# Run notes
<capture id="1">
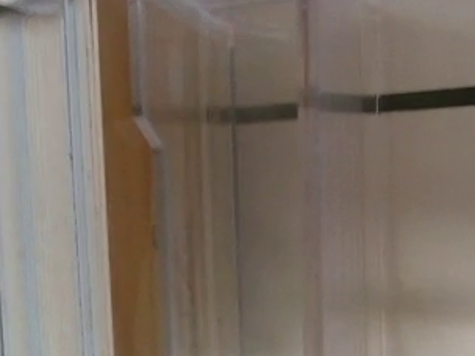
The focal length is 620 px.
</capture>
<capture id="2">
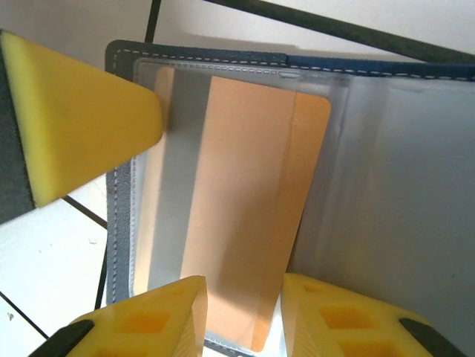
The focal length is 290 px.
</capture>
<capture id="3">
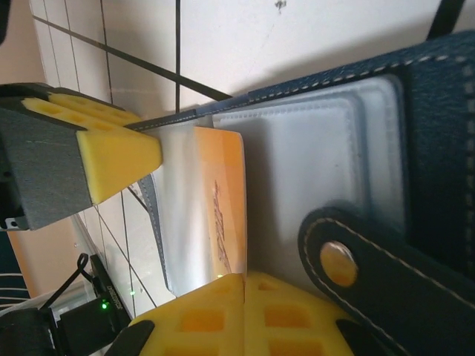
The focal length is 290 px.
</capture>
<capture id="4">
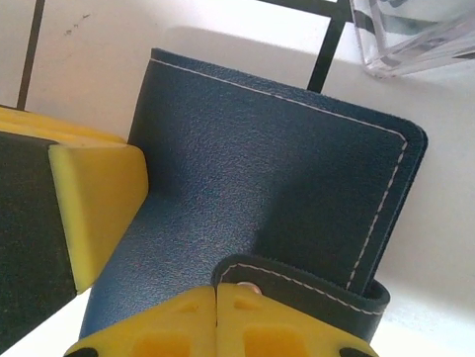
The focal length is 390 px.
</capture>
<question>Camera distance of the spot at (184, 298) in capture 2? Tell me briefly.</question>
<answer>Maybe 0.074m.</answer>
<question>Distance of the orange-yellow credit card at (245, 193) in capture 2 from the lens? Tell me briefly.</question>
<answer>0.095m, roughly.</answer>
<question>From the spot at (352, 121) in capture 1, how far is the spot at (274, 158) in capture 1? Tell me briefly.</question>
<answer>Looks like 0.029m.</answer>
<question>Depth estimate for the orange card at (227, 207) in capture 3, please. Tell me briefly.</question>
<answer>About 0.096m.</answer>
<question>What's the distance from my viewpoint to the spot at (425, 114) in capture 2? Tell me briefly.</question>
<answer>Estimated at 0.073m.</answer>
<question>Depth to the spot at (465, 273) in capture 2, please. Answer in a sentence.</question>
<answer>It's 0.075m away.</answer>
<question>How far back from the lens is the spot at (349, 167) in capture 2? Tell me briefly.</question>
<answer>0.083m or so.</answer>
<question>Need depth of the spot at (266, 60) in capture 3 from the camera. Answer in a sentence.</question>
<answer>That's 0.089m.</answer>
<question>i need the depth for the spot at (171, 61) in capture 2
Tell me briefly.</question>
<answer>0.096m from the camera.</answer>
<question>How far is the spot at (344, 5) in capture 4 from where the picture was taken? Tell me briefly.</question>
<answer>Depth: 0.102m.</answer>
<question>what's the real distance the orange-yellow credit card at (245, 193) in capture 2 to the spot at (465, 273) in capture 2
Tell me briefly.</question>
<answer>About 0.063m, straight-line.</answer>
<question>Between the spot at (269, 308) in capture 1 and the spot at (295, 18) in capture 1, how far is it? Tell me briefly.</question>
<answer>About 0.069m, straight-line.</answer>
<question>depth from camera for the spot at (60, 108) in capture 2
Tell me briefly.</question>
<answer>0.061m from the camera.</answer>
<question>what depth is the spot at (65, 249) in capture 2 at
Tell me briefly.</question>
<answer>0.152m or so.</answer>
